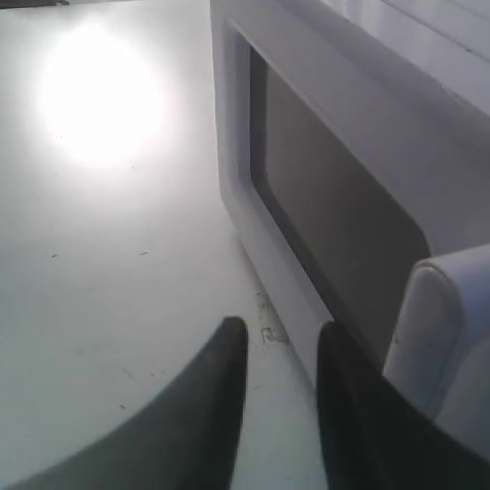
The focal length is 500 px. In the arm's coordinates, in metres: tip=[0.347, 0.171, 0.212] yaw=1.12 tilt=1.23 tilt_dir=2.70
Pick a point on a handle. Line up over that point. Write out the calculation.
Handle: at (479, 317)
Going straight down, the gripper lands: below the picture
Gap right in the picture ≈ 0.048 m
Gap up in the picture ≈ 0.012 m
Picture right, in the arm's axes = (cos(yaw), sin(yaw)) = (cos(1.12), sin(1.12)) = (0.436, 0.900)
Picture up, in the arm's axes = (-sin(yaw), cos(yaw)) = (-0.900, 0.436)
Move = gap right × picture right + gap up × picture up = 0.048 × (0.436, 0.900) + 0.012 × (-0.900, 0.436) = (0.010, 0.048) m
Goal = tip + move = (0.347, 0.171) + (0.010, 0.048) = (0.357, 0.219) m
Length of the move = √(0.010² + 0.048²) = 0.049 m
Lined up already (within 0.02 m)? 0.049 ≥ 0.02, so no
